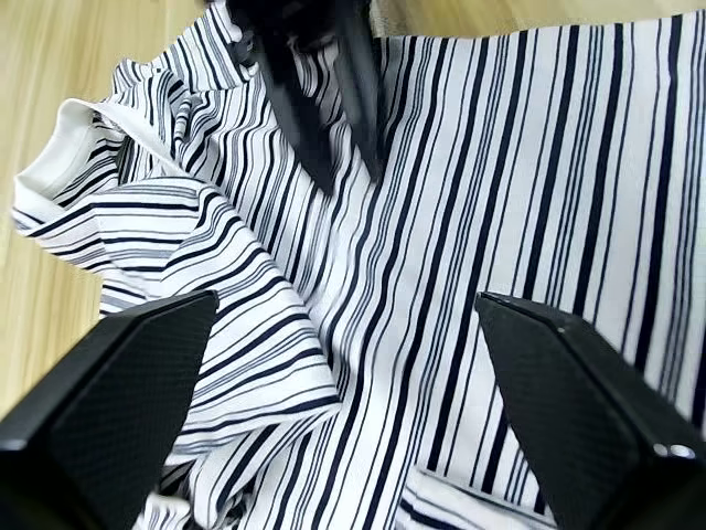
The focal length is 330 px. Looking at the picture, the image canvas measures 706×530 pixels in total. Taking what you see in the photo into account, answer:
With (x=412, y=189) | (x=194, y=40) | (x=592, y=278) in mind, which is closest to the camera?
(x=592, y=278)

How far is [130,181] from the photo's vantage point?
24.5 cm

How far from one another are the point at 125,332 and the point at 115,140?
27.4cm

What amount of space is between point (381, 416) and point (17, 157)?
0.45 metres

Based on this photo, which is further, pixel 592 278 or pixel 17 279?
pixel 17 279

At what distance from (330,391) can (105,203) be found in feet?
0.66

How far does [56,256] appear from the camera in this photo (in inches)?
10.15

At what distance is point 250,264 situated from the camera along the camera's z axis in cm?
18.0

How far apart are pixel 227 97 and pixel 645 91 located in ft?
0.77

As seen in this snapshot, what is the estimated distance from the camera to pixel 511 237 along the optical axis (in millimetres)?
147

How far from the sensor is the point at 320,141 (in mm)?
180

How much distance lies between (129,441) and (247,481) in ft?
0.38

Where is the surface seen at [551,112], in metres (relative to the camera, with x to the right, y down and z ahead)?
(0.089, -0.078, 0.152)

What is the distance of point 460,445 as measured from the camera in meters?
0.13

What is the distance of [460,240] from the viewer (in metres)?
0.15

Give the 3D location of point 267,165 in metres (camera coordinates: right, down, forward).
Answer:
(-0.054, -0.072, 0.205)

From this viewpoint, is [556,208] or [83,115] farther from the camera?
[83,115]

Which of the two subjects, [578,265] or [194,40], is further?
[194,40]

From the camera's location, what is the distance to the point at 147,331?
66mm

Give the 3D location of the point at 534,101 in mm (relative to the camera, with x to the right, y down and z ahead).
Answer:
(84, -85, 156)

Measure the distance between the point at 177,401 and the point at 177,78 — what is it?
26.7cm

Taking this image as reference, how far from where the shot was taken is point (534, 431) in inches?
2.74

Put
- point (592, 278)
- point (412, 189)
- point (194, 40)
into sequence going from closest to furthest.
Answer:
1. point (592, 278)
2. point (412, 189)
3. point (194, 40)
